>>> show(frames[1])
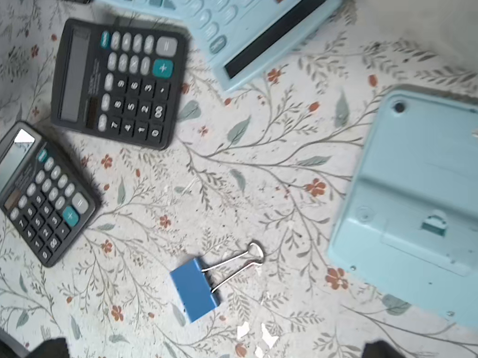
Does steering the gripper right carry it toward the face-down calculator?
Yep.
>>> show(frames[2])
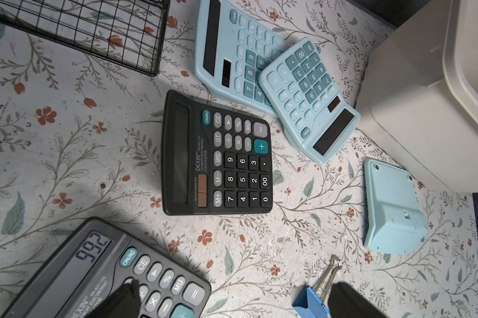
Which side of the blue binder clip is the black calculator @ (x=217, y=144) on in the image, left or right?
Left.
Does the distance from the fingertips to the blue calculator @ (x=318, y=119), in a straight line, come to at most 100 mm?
Nope.
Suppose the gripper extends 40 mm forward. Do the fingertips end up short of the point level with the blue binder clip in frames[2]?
Yep.
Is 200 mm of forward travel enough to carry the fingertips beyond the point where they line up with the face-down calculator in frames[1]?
Yep.
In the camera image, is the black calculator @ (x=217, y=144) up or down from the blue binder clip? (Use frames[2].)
Up.
